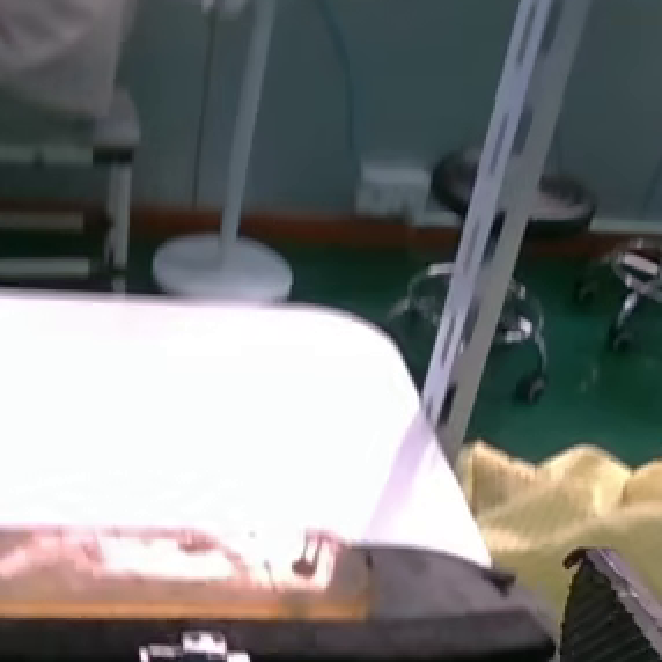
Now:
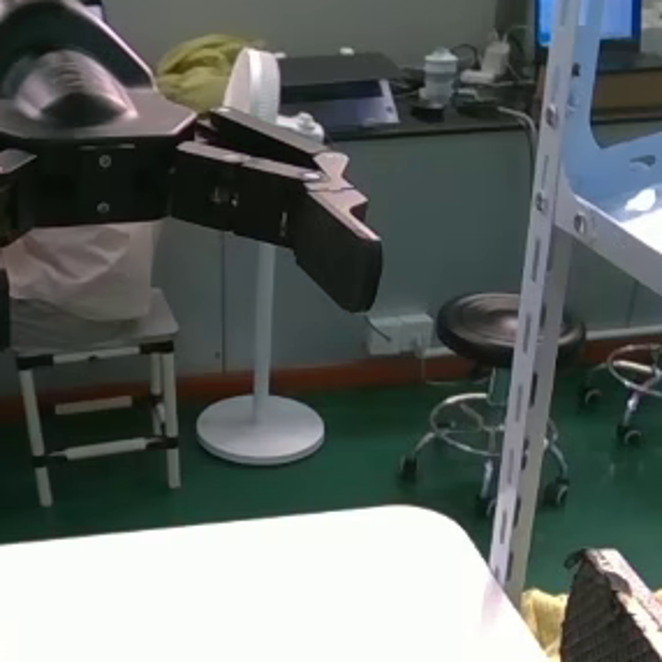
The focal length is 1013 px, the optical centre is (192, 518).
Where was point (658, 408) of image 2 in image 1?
[656, 315]
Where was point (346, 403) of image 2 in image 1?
[321, 261]
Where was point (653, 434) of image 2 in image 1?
[646, 342]
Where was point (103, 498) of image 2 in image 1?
hidden
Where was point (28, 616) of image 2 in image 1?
out of view
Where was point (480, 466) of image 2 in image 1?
hidden
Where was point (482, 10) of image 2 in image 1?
out of view
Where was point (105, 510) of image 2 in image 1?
hidden
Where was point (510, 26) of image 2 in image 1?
out of view
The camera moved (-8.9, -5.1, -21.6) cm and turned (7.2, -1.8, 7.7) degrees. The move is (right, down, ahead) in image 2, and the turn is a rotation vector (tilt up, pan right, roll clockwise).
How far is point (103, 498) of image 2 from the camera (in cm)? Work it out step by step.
Match in image 1: hidden, so can't triangulate
Depth ~ 245.0 cm
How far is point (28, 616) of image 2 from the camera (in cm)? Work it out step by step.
Match in image 1: out of view, so can't triangulate
Depth ~ 72.8 cm
